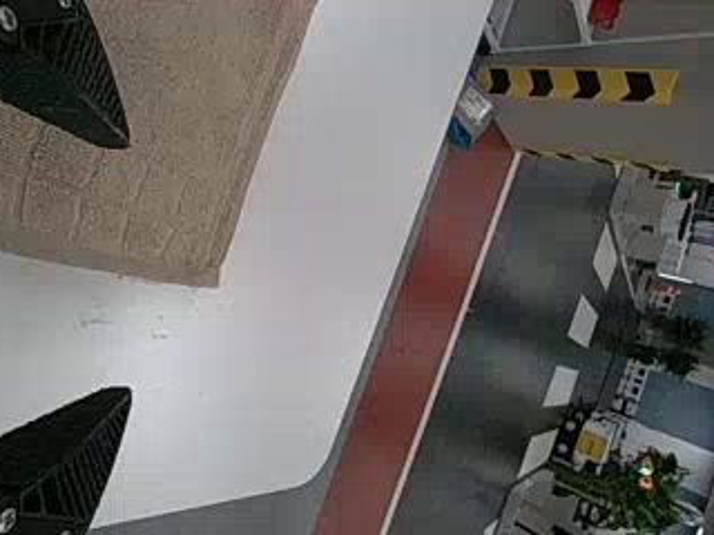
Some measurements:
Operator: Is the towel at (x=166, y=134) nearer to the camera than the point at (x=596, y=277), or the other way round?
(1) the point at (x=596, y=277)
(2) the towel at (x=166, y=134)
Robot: 2
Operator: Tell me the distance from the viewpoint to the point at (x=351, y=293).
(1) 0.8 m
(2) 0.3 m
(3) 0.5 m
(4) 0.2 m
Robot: 3
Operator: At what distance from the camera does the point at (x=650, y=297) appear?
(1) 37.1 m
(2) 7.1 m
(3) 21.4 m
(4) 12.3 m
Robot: 4
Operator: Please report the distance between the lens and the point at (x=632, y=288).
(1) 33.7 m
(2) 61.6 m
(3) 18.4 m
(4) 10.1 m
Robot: 4
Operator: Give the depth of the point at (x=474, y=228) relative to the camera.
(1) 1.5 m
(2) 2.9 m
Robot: 2
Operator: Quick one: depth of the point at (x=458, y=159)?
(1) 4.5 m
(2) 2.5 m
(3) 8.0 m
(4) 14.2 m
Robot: 2
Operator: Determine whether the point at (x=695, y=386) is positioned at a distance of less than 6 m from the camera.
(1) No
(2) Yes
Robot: 1
